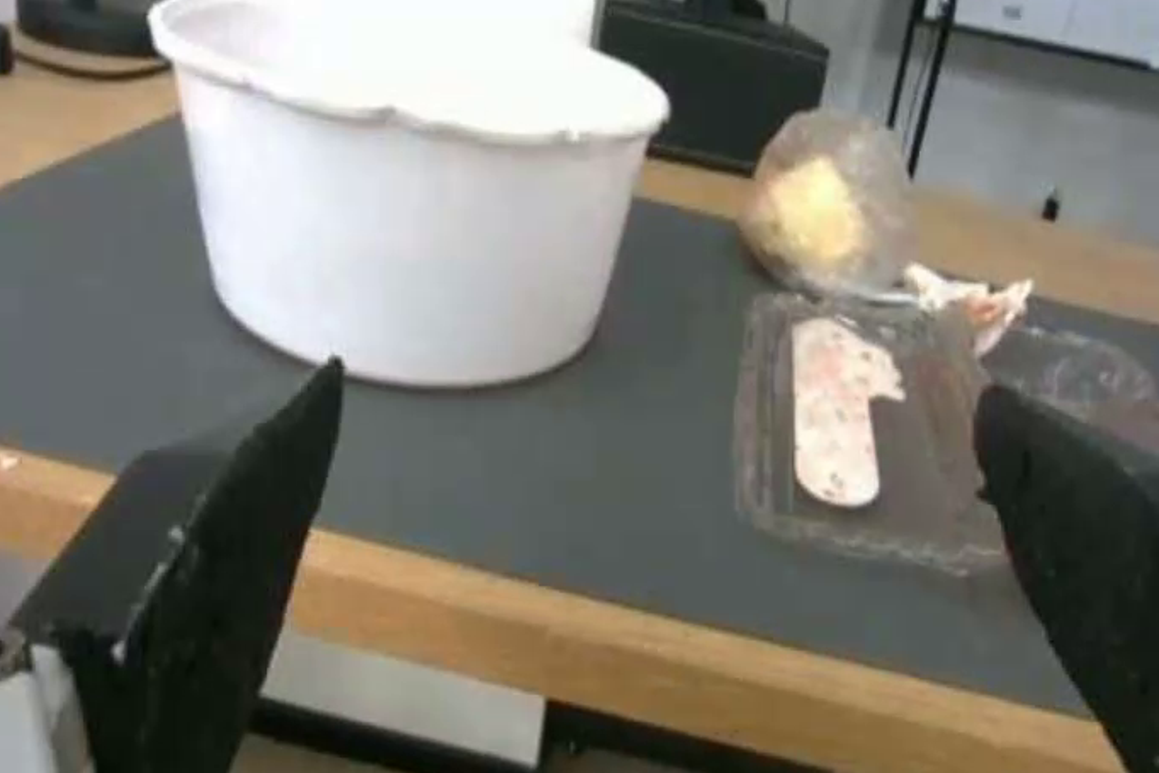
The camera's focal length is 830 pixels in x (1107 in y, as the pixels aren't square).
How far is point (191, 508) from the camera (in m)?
0.088
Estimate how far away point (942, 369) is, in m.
0.428
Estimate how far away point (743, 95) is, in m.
0.702
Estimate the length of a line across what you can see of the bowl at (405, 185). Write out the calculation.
Physical size ≈ 18.2 cm
Edge pixels: (194, 185), (636, 185)
Apparent size = 636 − 194 = 442 px
